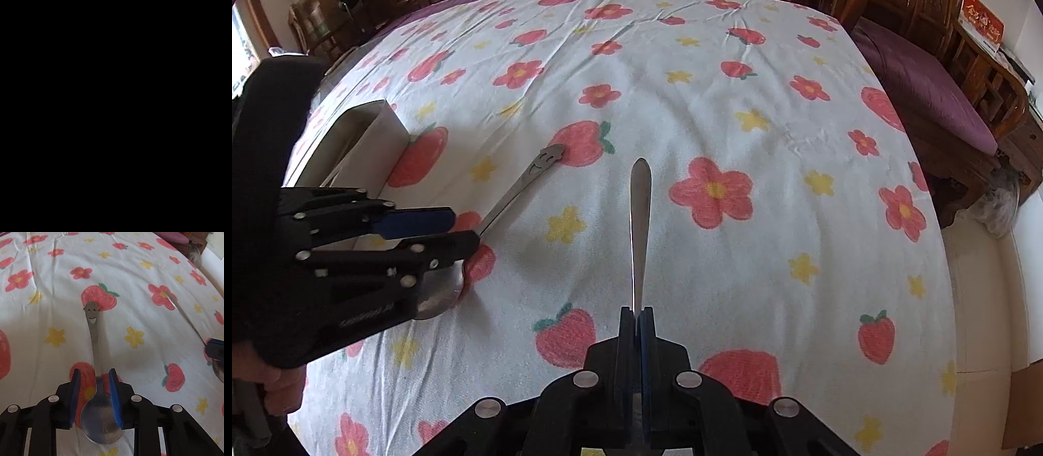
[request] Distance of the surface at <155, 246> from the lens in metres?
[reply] roughly 0.286 m
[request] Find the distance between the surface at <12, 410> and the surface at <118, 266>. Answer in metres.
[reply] roughly 0.247 m
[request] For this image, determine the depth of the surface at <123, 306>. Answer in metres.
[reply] roughly 0.179 m
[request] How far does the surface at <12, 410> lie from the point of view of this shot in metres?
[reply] roughly 0.056 m
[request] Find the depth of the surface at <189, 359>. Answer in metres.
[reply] roughly 0.165 m
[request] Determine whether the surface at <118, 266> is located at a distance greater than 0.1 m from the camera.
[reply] yes
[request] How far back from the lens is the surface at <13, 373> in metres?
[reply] roughly 0.120 m
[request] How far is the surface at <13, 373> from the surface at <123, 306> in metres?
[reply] roughly 0.161 m
